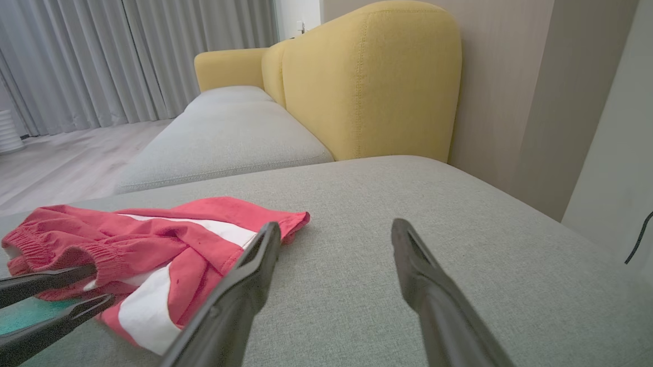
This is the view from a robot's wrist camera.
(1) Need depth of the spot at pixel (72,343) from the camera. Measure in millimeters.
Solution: Its depth is about 205 mm.
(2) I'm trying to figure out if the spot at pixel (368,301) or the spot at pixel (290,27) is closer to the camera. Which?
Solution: It's the spot at pixel (368,301).
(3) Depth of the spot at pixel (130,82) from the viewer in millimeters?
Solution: The camera is 3271 mm from the spot at pixel (130,82).
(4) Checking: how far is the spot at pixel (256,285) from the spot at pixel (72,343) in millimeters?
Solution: My estimate is 243 mm.
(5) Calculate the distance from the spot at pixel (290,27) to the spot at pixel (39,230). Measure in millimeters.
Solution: Estimated: 2909 mm.
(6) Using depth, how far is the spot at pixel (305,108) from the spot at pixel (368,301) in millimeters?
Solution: 1018 mm
